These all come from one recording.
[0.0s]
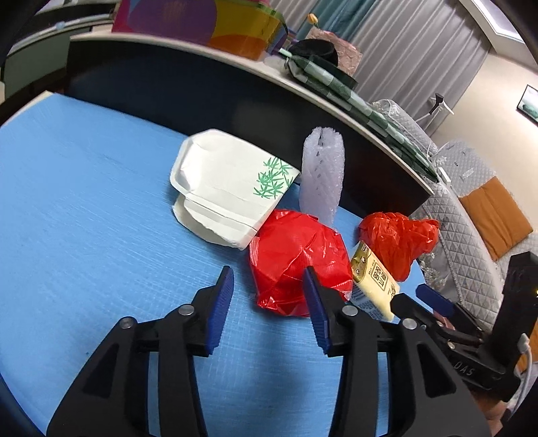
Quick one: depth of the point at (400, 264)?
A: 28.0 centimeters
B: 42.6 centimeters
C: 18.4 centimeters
C
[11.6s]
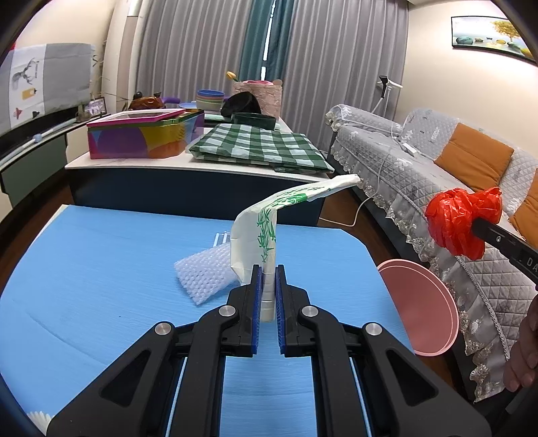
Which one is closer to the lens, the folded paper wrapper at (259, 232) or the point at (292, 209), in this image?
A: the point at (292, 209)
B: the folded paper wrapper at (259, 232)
B
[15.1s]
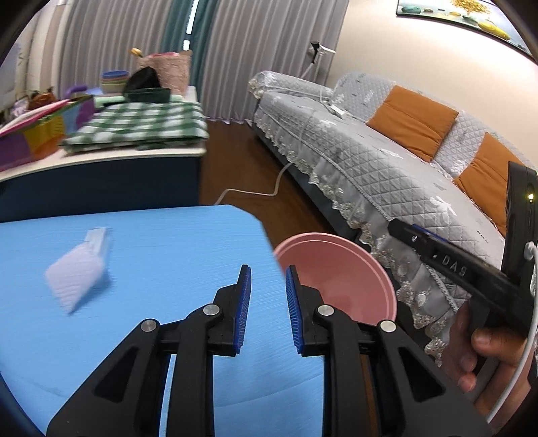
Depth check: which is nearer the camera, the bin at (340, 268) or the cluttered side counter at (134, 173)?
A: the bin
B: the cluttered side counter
B
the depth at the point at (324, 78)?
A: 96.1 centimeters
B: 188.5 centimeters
B
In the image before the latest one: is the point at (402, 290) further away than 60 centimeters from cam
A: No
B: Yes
A
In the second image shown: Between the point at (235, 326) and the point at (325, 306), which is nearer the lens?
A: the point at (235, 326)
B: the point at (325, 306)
A
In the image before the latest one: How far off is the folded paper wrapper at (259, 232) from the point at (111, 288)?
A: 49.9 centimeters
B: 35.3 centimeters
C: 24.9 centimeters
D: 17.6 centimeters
C
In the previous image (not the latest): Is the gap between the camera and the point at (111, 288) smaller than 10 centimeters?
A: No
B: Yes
A
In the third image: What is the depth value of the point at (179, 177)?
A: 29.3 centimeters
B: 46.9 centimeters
A
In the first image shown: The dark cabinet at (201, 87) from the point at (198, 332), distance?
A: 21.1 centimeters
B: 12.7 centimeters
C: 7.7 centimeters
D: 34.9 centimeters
A
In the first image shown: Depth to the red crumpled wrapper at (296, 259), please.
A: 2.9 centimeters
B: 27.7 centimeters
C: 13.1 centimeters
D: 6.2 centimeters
C
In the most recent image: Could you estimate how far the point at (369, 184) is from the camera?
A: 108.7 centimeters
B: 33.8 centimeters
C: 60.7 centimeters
C
